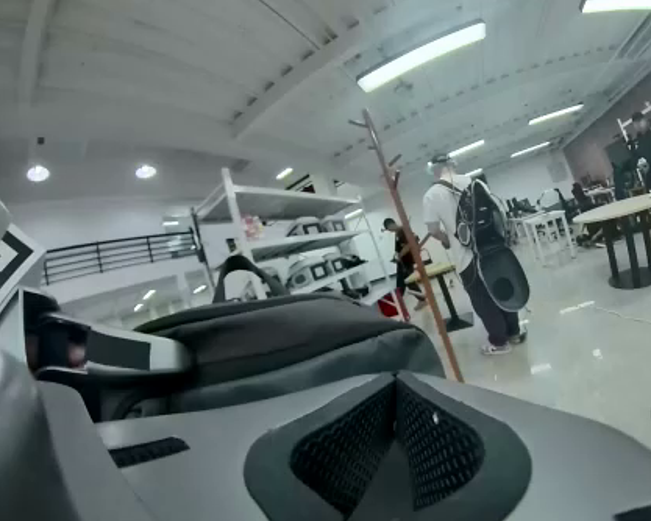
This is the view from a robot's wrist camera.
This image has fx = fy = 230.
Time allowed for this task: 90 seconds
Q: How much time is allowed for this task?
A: The time allowed is 90 seconds.
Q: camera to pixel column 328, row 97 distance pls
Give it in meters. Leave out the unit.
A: 2.35
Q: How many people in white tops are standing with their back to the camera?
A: There is one person in a white top facing away.
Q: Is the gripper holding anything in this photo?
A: No object can be seen held in a gripper here.
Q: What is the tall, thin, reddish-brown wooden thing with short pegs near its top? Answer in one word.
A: Rack
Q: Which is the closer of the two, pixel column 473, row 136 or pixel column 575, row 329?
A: pixel column 575, row 329
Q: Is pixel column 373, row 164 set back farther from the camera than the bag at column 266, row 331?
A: Yes.
